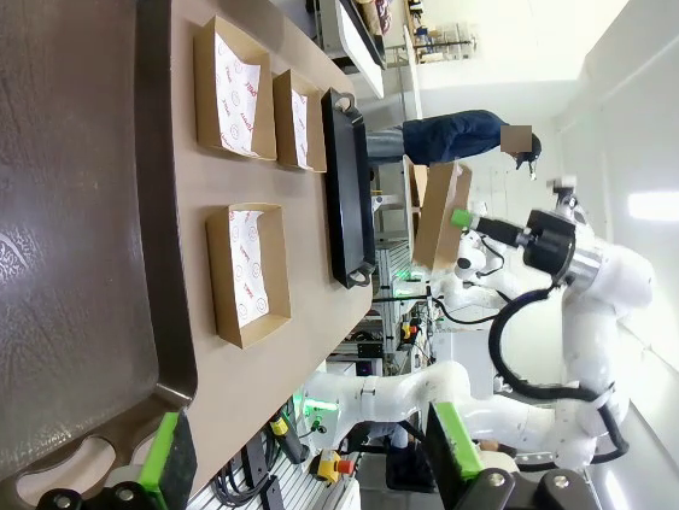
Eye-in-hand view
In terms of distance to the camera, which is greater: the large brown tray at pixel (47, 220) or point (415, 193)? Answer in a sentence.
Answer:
From the camera's viewpoint, the farther of the large brown tray at pixel (47, 220) and point (415, 193) is point (415, 193).
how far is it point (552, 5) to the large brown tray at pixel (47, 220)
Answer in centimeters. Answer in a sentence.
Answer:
The segment joining point (552, 5) and the large brown tray at pixel (47, 220) has a length of 451.4 cm.
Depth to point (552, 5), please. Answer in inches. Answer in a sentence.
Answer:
From where the picture was taken, point (552, 5) is about 131.9 in away.
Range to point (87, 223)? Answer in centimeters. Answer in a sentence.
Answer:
Point (87, 223) appears at a camera distance of 26.6 cm.
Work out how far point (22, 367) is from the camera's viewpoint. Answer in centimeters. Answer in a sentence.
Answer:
From the lens, point (22, 367) is about 20.3 cm away.
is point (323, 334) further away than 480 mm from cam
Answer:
Yes
